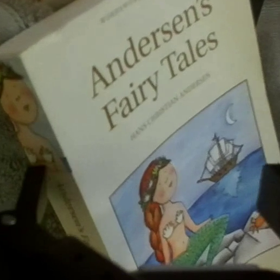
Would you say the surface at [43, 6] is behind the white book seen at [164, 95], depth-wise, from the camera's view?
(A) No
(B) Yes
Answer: A
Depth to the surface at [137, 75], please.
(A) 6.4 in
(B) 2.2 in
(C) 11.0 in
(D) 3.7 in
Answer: A
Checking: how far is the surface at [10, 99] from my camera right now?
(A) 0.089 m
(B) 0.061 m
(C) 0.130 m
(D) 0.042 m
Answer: C
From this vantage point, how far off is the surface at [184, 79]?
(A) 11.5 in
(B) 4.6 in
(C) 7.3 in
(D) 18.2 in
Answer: C
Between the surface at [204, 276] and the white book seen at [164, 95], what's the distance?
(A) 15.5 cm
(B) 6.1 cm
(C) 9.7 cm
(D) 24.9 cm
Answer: C
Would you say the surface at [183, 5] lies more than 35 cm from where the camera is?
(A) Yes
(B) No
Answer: B
